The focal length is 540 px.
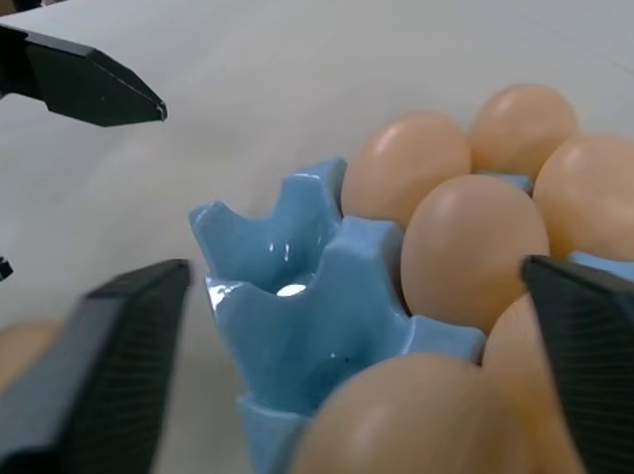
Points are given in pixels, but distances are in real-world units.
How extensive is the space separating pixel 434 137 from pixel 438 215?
4.3 centimetres

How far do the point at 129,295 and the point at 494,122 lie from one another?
0.483 ft

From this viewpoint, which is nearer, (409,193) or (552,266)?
(552,266)

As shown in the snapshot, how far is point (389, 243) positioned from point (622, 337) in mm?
87

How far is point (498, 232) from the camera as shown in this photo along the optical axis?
13.6cm

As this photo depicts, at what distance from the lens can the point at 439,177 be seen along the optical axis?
0.560 feet

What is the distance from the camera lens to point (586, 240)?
150 mm

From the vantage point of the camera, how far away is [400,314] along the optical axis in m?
0.147

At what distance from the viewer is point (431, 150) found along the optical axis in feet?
0.570

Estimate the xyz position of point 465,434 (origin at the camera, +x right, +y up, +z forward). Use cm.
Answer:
(2.5, -3.3, 9.0)

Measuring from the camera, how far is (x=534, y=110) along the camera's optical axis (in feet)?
0.591

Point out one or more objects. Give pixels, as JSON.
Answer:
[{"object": "egg", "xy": [408, 470]}]

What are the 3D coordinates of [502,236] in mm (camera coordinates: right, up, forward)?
(47, 0, 136)

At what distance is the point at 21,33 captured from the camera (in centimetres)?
18.8

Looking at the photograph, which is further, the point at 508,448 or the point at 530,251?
the point at 530,251

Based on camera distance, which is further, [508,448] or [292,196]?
[292,196]

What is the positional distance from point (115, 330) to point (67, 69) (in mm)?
152

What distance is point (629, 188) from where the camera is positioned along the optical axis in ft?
0.487
